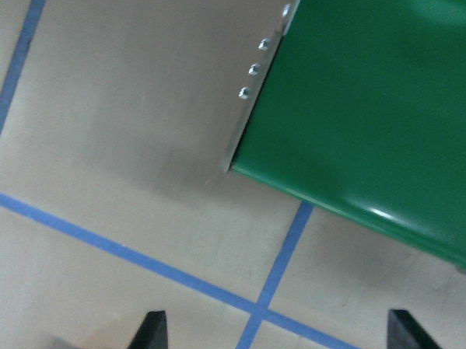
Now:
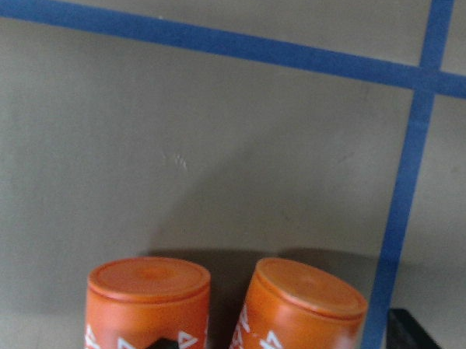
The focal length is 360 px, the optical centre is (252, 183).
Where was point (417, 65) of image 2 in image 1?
[255, 302]
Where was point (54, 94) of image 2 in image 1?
[60, 267]
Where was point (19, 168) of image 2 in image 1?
[33, 297]
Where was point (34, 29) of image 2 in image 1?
[59, 234]
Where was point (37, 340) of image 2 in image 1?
out of view
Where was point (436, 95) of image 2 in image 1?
[263, 319]
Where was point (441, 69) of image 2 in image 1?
[268, 307]
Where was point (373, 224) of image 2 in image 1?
out of view
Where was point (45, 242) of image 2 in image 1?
[36, 337]
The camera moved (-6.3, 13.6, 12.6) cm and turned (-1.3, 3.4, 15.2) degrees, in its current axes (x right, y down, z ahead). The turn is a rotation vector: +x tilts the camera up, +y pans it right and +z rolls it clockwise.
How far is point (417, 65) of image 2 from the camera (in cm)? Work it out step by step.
Same point in image 1: (255, 302)
Lens distortion: small
Corrected for the turn = (255, 302) rotated by (1.3, -3.4, -15.2) degrees = (264, 291)
Parallax in y = 291 − 65 = 226 px
Pixels from centre = 291 − 183 = 108 px
Depth = (focal length × move down − pixels from centre × move ahead) ÷ parallax = (360 × 13.6 − 108 × 12.6) ÷ 226 = (4896 − 1360.8) ÷ 226 = 3535.2 ÷ 226 = 15.6 cm
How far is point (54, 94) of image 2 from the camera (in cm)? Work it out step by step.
Same point in image 1: (60, 267)
Lens distortion: small
Corrected for the turn = (60, 267) rotated by (1.3, -3.4, -15.2) degrees = (62, 312)
Parallax in y = 312 − 94 = 218 px
Pixels from centre = 312 − 183 = 129 px
Depth = (focal length × move down − pixels from centre × move ahead) ÷ parallax = (360 × 13.6 − 129 × 12.6) ÷ 218 = (4896 − 1625.4) ÷ 218 = 3270.6 ÷ 218 = 15.0 cm
